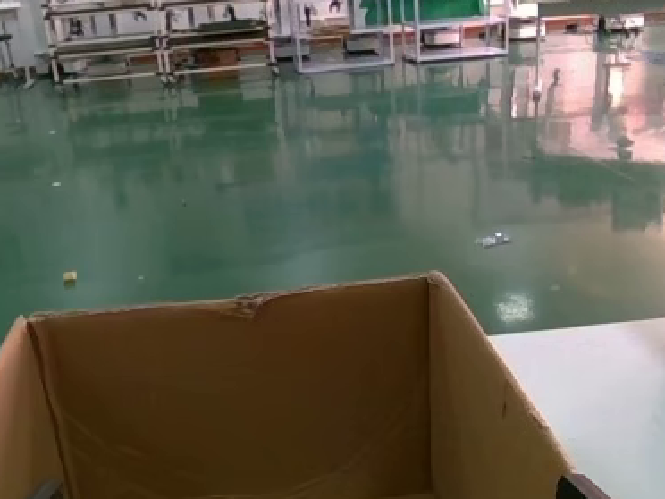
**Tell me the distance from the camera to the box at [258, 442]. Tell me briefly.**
Close to 0.44 meters.

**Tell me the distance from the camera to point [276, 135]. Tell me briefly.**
Close to 4.82 meters.

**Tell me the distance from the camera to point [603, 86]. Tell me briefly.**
Close to 5.36 meters.

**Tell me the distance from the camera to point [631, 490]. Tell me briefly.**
Close to 0.47 meters.

